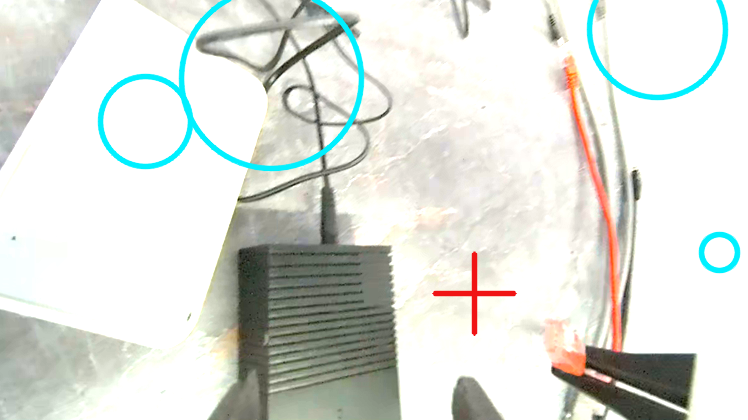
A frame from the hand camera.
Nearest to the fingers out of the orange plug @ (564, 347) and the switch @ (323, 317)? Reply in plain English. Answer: Go with the switch.
